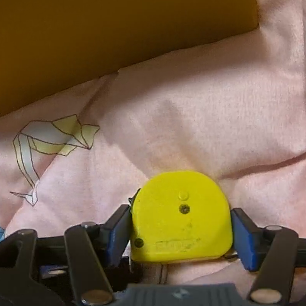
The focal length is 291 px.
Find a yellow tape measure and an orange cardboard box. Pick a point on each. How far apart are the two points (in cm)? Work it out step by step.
Yellow tape measure: pixel (182, 221), depth ≈ 12.9 cm
Orange cardboard box: pixel (93, 32), depth ≈ 16.0 cm
Gap in the image plane ≈ 11.6 cm
Depth gap = 16.0 − 12.9 = 3.1 cm
Total distance = √(gap in the image plane² + depth gap²) = √(11.6² + 3.1²) = 12.0 cm
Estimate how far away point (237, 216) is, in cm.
12.1
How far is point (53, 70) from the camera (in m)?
0.19
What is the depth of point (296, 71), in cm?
15.4
